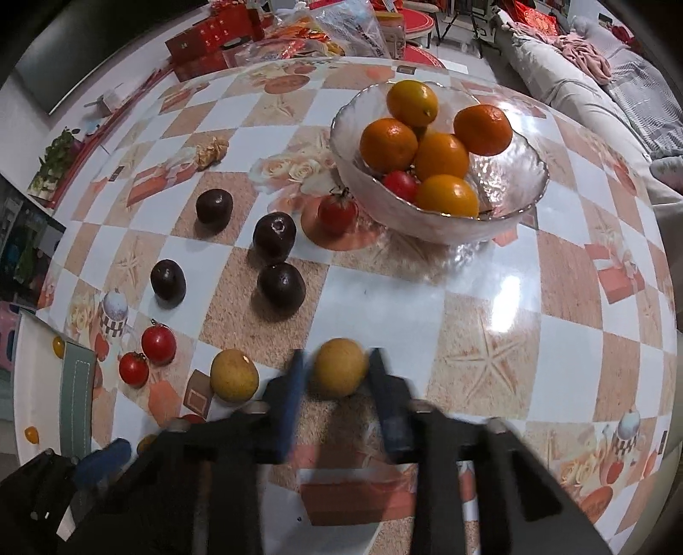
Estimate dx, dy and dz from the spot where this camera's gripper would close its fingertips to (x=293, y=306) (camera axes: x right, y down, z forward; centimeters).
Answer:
(-2.2, -2.9, 0.3)

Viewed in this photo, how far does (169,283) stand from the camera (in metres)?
0.139

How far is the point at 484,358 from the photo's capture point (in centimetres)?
12.2

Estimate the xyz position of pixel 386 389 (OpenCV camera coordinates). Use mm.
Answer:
(19, 36, 90)

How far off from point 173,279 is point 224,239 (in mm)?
45

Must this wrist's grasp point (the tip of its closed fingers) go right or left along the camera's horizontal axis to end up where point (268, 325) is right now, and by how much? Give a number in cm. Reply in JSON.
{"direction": "left", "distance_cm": 3.8}

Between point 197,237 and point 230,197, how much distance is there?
0.127 ft

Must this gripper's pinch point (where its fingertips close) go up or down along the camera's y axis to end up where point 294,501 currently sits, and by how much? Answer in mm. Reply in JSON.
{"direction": "down", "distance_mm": 76}

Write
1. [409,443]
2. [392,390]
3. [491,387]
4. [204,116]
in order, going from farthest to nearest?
[204,116] → [491,387] → [392,390] → [409,443]

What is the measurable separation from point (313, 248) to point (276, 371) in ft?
0.242

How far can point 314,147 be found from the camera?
0.185m

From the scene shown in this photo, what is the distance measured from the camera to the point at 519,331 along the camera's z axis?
0.405ft

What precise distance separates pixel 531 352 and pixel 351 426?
110mm

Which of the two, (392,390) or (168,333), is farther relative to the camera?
(168,333)

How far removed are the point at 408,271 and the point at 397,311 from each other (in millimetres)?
24

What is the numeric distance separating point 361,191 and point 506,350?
0.376 feet

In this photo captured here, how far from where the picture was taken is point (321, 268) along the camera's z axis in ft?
0.490

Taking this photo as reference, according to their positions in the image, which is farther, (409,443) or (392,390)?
(392,390)

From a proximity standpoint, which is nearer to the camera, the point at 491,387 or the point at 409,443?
the point at 409,443

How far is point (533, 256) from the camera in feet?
0.449

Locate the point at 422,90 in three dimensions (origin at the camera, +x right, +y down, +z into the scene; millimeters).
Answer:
(54, -126, 122)

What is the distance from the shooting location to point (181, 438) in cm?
6.1

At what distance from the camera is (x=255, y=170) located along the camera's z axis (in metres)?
0.184

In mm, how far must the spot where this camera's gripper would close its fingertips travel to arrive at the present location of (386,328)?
31

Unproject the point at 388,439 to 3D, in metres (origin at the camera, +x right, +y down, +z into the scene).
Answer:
(0.016, 0.044, 0.069)

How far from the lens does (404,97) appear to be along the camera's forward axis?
0.127 m

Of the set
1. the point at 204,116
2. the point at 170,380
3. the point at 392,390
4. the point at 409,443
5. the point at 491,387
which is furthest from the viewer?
the point at 204,116
